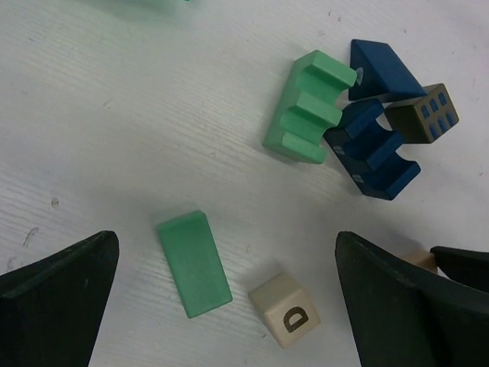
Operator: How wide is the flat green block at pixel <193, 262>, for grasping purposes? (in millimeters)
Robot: 29
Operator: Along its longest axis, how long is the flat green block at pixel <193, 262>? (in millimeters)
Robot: 61
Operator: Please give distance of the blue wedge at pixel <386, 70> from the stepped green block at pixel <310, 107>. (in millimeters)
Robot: 60
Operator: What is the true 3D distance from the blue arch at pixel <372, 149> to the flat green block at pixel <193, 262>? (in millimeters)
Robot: 132
